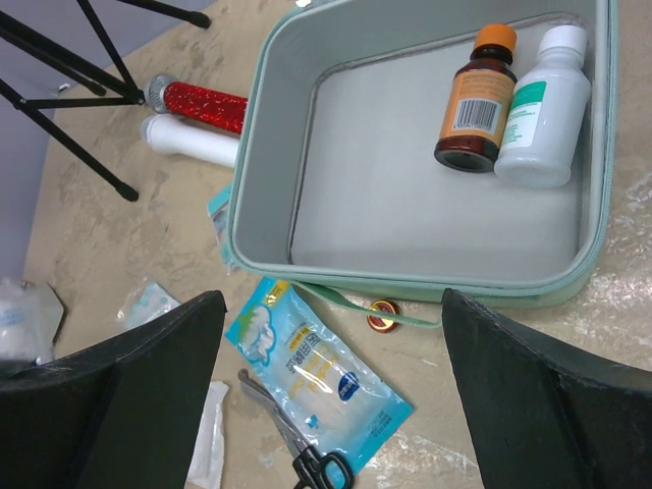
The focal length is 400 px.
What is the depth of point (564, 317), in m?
0.26
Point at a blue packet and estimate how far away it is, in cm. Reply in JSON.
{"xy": [338, 402], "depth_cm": 31.6}
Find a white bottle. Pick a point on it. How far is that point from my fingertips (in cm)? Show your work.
Where the fingertips would meet: at (330, 299), depth ≈ 14.9 cm
White bottle: at (551, 96), depth ≈ 24.2 cm
Ahead = object depth - fingertip depth = 24.2 - 14.9 = 9.3 cm
Right of the fingertips ≈ 13.4 cm
Down from the fingertips ≈ -11.2 cm
Total distance = √(ahead² + right² + down²) = √(9.3² + 13.4² + (-11.2)²) = 19.8 cm
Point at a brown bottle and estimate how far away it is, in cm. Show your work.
Position in the image: (467, 147)
Edge pixels: (461, 170), (500, 24)
Span in pixels = √((500 - 461)² + (170 - 24)²) = 151 px
Actual span ≈ 10.4 cm
Distance = focal length × actual span / span in pixels = 400 × 10.4 / 151 = 27.5 cm
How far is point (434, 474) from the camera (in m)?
0.28
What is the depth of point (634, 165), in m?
0.26
